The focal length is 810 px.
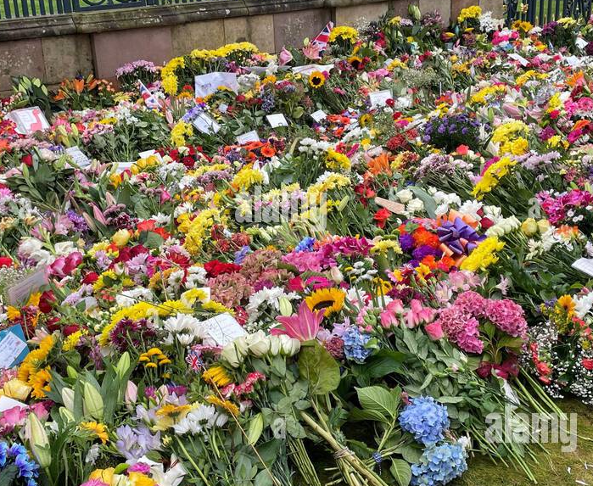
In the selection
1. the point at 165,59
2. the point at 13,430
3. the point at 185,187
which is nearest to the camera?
the point at 13,430

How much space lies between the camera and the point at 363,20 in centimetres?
867

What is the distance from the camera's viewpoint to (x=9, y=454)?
206 cm

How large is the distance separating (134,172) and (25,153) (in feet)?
2.60

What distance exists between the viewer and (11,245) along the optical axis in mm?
3981

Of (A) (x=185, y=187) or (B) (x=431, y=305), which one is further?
(A) (x=185, y=187)

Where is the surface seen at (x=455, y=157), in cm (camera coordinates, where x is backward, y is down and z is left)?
(-463, -49, -90)

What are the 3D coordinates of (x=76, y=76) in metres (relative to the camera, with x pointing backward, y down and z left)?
(-7.11, -1.47, 1.94)

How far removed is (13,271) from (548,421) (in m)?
2.08

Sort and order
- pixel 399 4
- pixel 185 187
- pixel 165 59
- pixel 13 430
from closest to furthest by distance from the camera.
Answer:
1. pixel 13 430
2. pixel 185 187
3. pixel 165 59
4. pixel 399 4

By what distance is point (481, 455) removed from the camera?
2.70 m

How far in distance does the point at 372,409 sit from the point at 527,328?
741 millimetres

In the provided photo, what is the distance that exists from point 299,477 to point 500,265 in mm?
1344

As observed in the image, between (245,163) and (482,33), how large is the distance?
4.89 metres

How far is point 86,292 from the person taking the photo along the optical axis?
3116mm

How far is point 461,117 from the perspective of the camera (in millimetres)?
4972

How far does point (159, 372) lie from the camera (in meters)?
2.57

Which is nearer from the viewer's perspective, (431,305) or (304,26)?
(431,305)

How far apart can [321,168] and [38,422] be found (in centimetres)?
289

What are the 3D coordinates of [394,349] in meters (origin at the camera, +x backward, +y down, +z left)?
(-2.80, 0.37, -0.34)

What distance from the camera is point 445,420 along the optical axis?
2599 mm

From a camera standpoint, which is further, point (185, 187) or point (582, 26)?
point (582, 26)

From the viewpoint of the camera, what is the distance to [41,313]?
9.47 feet
